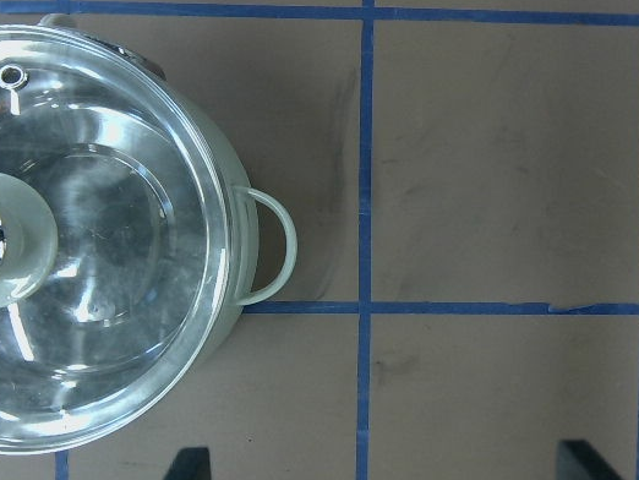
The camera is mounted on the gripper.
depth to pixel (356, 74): 0.454 meters.
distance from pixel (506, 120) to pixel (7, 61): 0.354 meters.
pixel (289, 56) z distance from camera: 0.454 meters.
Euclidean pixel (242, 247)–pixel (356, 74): 0.188 meters.
